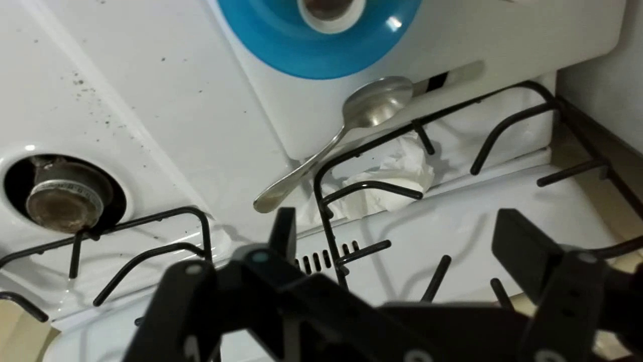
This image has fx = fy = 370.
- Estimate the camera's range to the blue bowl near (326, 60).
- 0.243 m
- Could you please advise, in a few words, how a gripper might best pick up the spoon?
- Grip it gently by the handle.
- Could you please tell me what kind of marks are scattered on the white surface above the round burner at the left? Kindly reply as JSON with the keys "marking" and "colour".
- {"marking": "small specks", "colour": "dark"}
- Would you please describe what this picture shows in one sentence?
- A gripper is held over a white stove with black wire grates, a burner, a metal spoon and a round blue item.
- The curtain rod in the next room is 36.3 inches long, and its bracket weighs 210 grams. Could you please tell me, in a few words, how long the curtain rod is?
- 36.3 inches
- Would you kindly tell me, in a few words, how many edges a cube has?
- Twelve edges
